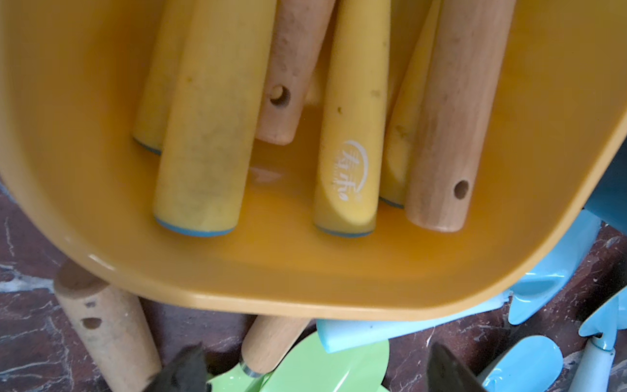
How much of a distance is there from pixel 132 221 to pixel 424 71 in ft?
0.37

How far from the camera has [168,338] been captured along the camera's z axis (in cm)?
17.9

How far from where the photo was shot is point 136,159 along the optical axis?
0.342ft

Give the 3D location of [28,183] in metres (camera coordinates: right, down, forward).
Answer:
(-0.059, -0.003, 0.068)

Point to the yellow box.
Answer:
(52, 89)

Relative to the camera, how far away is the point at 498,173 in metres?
0.13

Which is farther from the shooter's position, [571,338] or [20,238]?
[571,338]

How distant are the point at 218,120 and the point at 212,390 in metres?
0.17

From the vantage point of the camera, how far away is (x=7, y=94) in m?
0.06

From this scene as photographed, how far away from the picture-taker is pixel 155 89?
103mm

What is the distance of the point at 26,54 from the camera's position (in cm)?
6.3

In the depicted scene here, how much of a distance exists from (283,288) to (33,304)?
13.2 cm

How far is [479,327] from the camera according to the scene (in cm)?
23.8

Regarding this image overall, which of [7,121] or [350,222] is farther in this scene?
[350,222]

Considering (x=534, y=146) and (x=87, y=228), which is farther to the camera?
(x=534, y=146)

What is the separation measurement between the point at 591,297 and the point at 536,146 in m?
0.21

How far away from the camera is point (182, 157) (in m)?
0.09

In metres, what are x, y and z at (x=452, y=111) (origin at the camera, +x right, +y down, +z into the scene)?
(0.047, -0.027, 0.108)
